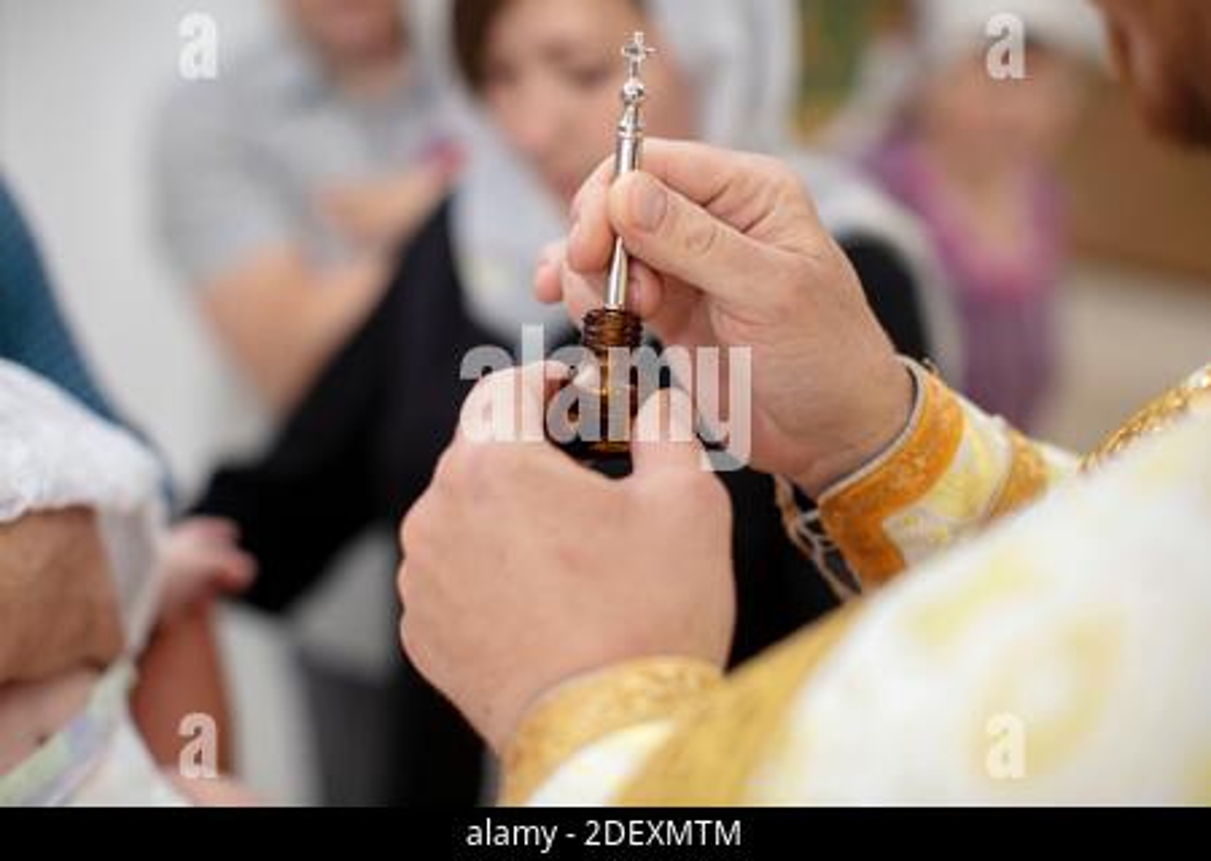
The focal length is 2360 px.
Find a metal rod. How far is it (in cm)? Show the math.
Location: (628, 157)
Opposite edges: (617, 310), (639, 33)
Size in the image = √((639 − 617)² + (310 − 33)²) = 278 px
Physical size ≈ 7.5 cm
Depth = focal length × physical size / size in the image = 2360 × 7.5 / 278 = 63.7 cm
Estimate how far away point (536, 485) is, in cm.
57.1
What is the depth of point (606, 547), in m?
0.57
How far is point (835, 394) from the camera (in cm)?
67.9
